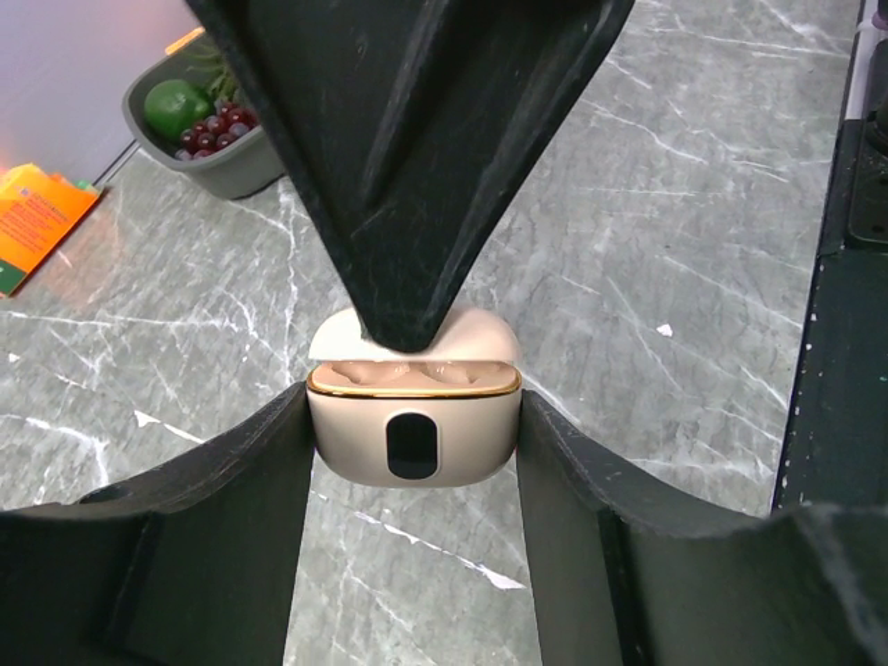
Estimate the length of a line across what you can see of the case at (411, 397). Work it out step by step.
Real size ≈ 5.1 cm
Edges: (308, 397), (519, 397)
Size in the image = 519 − 308 = 211 px
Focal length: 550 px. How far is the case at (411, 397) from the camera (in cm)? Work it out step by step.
Distance from the camera = focal length × real size / size in the image = 550 × 5.1 / 211 = 13.3 cm
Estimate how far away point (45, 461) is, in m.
0.423
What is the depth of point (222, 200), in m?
0.544
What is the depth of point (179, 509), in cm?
7.2
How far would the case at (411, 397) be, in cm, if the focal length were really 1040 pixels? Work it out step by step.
Distance from the camera = focal length × real size / size in the image = 1040 × 5.1 / 211 = 25.1 cm
